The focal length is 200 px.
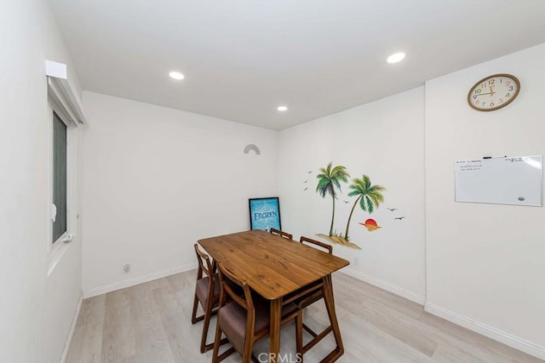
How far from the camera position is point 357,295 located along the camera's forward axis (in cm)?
260

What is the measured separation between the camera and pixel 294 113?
3.39m

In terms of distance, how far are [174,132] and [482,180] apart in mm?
3861

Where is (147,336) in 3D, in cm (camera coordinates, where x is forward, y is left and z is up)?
(190, 119, -147)

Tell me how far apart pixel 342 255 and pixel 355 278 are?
0.37 m

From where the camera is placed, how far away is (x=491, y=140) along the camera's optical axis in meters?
1.91

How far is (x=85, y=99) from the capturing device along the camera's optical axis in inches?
98.3

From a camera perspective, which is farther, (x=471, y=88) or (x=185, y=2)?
(x=471, y=88)

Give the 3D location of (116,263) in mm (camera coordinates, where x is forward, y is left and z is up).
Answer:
(2709, 2104, -1109)

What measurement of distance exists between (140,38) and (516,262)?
12.2 ft

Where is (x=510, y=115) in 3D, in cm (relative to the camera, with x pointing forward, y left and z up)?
(181, -215, 60)

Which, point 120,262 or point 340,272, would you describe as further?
point 340,272

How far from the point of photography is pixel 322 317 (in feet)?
7.06

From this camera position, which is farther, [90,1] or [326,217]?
[326,217]

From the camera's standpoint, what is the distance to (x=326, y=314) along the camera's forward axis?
7.27 ft

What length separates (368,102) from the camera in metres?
2.90

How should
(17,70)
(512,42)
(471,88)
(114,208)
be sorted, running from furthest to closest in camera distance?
(114,208) > (471,88) > (512,42) > (17,70)

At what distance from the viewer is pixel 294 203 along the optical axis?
4.16 m

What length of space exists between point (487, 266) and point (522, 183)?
83 centimetres

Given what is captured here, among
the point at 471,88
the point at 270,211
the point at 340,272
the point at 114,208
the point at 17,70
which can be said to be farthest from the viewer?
the point at 270,211

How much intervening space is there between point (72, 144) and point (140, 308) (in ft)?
6.45

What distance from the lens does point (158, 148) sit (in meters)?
3.02

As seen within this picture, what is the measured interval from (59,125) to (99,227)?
1381 millimetres
